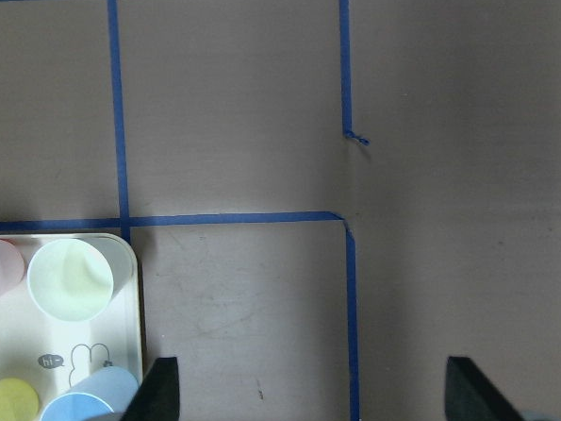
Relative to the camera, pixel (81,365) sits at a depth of 19.0 in.
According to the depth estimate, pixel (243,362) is 18.8 in from the camera.
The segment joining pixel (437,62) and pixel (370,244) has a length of 8.0 in.
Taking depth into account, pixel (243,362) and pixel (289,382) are 2.2 in apart.
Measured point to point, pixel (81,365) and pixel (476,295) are 17.2 in apart.
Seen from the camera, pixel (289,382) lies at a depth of 18.9 in.
